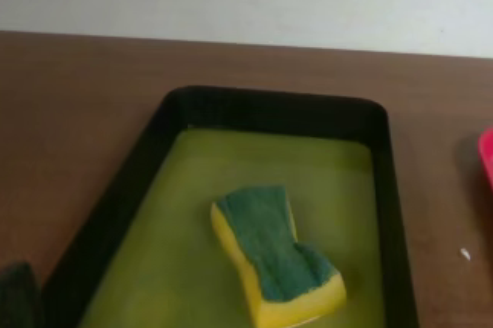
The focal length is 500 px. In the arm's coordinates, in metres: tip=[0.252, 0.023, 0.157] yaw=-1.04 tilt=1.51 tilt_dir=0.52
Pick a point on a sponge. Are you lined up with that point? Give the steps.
Sponge: pixel (293, 286)
Where the gripper would land if lowered vertically: below the picture
Offset right in the picture ≈ 0.010 m
Offset up in the picture ≈ 0.122 m
Picture right, in the arm's axes = (cos(yaw), sin(yaw)) = (cos(-1.04), sin(-1.04)) = (0.506, -0.862)
Picture up, in the arm's axes = (-sin(yaw), cos(yaw)) = (0.862, 0.506)
Move = offset right * picture right + offset up * picture up = 0.010 * (0.506, -0.862) + 0.122 * (0.862, 0.506) = (0.110, 0.053) m
New position = tip + move = (0.252, 0.023) + (0.110, 0.053) = (0.362, 0.076) m
Length of the move = sqrt(0.110^2 + 0.053^2) = 0.122 m
Lined up (within 0.02 m)? 0.122 >= 0.02, so no
